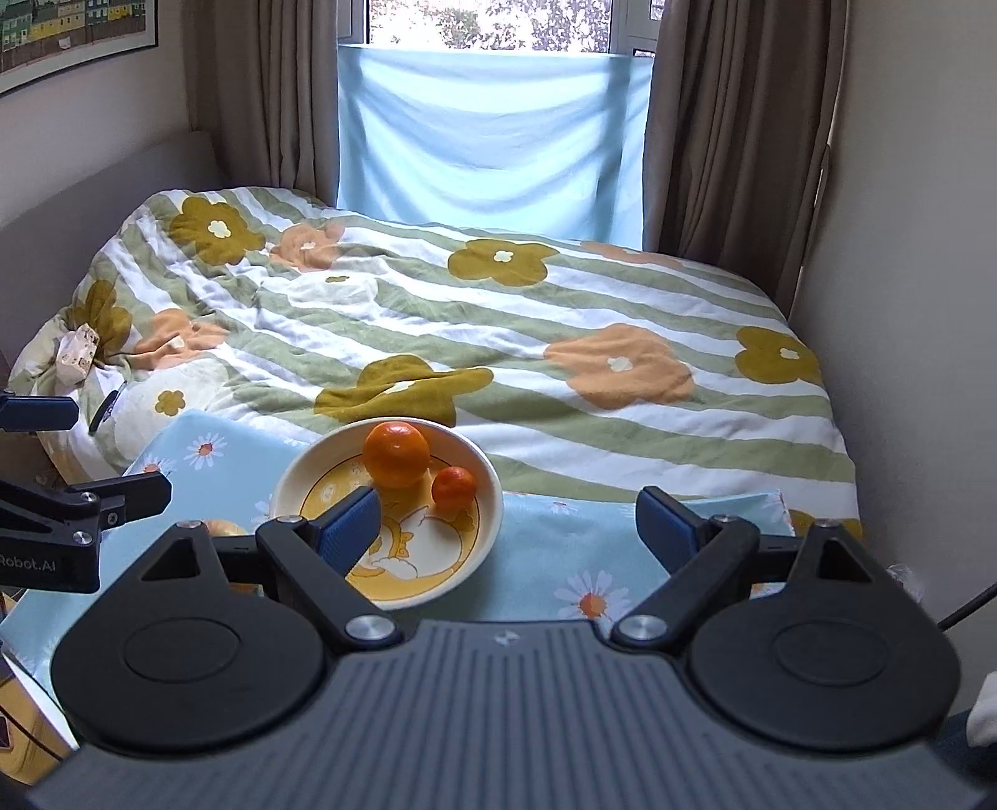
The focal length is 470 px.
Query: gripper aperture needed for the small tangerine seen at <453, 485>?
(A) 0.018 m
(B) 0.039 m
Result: B
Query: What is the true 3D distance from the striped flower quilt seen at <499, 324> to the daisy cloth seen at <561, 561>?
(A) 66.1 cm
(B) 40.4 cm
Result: A
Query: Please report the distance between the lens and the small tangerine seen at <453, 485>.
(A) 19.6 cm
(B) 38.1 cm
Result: B
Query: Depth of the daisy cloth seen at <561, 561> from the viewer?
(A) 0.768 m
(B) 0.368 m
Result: B
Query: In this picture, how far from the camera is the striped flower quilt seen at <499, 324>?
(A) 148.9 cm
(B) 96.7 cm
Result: B
